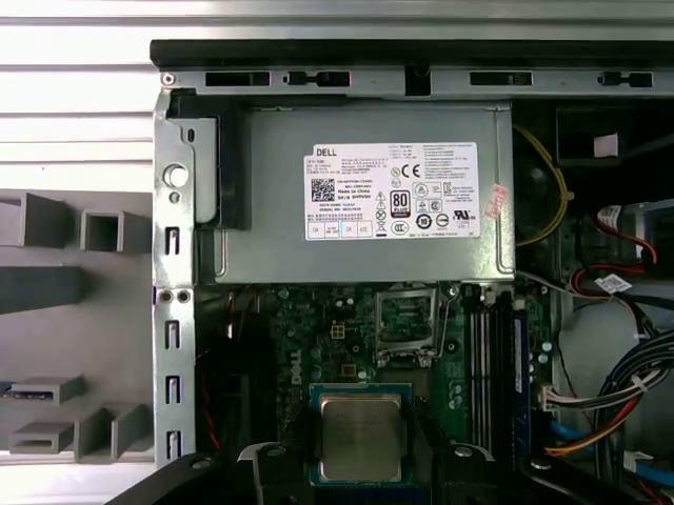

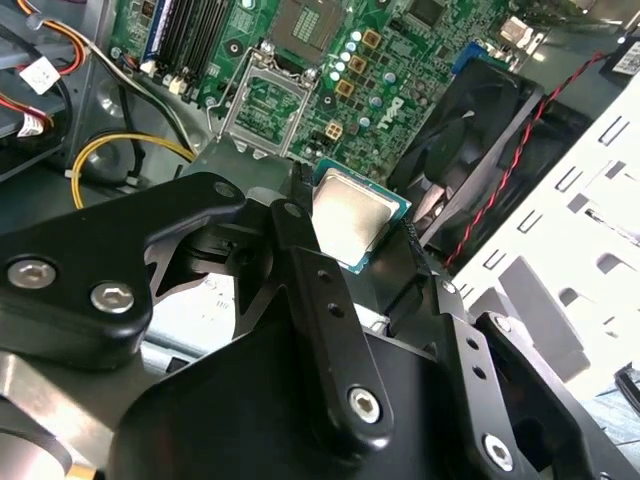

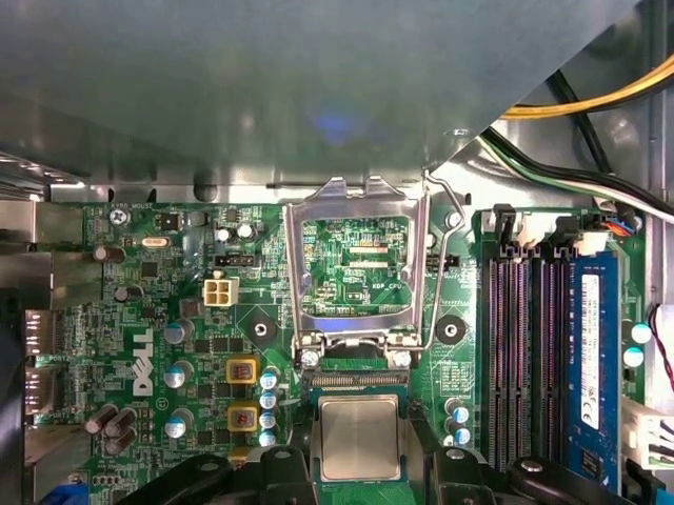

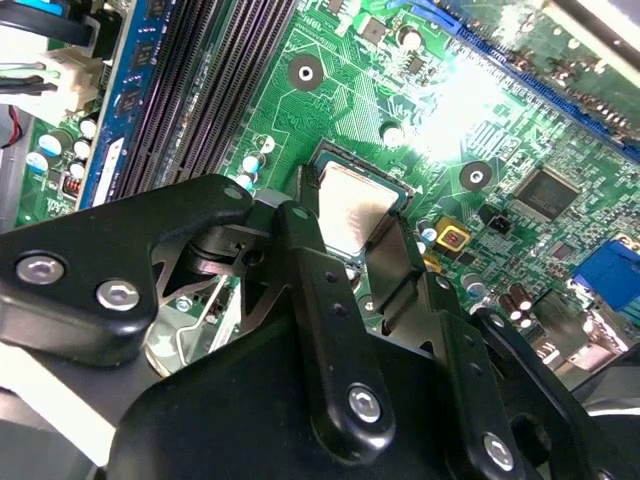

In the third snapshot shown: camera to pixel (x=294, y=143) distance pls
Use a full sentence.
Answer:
The depth of pixel (x=294, y=143) is 11.1 centimeters.
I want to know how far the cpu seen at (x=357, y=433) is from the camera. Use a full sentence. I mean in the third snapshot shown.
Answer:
Measured from the camera, the cpu seen at (x=357, y=433) is 15.6 centimeters away.
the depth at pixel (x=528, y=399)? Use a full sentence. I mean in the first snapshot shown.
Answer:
The distance between the lens and pixel (x=528, y=399) is 29.5 centimeters.
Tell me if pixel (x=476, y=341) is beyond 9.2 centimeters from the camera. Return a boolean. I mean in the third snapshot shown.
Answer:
true
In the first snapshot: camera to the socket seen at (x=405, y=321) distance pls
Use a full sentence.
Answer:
The distance from the camera to the socket seen at (x=405, y=321) is 32.6 centimeters.
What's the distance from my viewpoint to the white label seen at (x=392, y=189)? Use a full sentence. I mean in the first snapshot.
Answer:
The estimated depth of the white label seen at (x=392, y=189) from the camera is 18.5 centimeters.
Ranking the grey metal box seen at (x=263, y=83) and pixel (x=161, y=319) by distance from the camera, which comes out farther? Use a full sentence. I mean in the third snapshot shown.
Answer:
Of the grey metal box seen at (x=263, y=83) and pixel (x=161, y=319), the more distant from the viewpoint is pixel (x=161, y=319).
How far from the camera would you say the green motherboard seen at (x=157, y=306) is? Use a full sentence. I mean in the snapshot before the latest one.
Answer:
The image puts the green motherboard seen at (x=157, y=306) at a depth of 16.4 centimeters.
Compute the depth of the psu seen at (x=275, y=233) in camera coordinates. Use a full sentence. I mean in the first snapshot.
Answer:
The distance from the camera to the psu seen at (x=275, y=233) is 18.3 centimeters.
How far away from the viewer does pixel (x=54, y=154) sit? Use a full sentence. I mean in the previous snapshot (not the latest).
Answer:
Looking through the camera, pixel (x=54, y=154) is about 12.2 centimeters away.
